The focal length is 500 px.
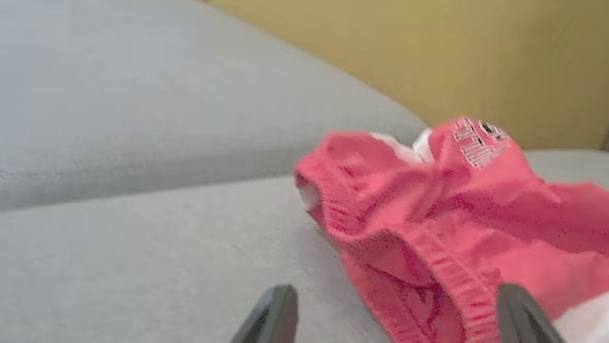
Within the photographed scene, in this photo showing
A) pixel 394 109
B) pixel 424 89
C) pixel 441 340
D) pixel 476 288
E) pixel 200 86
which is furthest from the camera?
pixel 424 89

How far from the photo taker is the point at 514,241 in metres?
0.265

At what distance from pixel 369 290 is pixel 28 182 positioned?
1.198ft

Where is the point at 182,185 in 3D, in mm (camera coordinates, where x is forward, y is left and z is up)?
(526, 117, -16)

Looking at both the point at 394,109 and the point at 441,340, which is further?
the point at 394,109

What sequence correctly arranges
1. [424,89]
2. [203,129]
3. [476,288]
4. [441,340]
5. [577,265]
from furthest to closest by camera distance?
[424,89], [203,129], [577,265], [441,340], [476,288]

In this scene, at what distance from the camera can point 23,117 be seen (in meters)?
0.537

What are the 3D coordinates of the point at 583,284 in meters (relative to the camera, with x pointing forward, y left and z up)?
(0.230, -0.141, -0.055)

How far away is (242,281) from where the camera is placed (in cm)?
25.3

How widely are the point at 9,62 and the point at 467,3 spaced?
0.574 m

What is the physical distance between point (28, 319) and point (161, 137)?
326mm

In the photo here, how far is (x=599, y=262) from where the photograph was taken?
24.4cm

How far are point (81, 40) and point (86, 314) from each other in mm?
618

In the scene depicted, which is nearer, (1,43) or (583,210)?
(583,210)

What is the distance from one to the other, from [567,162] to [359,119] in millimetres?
258

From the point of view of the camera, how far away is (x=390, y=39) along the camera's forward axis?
84.3 cm

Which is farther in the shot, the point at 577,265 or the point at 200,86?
the point at 200,86

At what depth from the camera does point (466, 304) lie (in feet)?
0.549

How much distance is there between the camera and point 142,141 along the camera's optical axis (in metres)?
0.526

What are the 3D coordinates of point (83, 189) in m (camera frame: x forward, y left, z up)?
(0.485, 0.192, -0.019)

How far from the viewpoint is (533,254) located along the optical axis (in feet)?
0.786

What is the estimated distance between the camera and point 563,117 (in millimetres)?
707

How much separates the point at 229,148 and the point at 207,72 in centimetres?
16.0
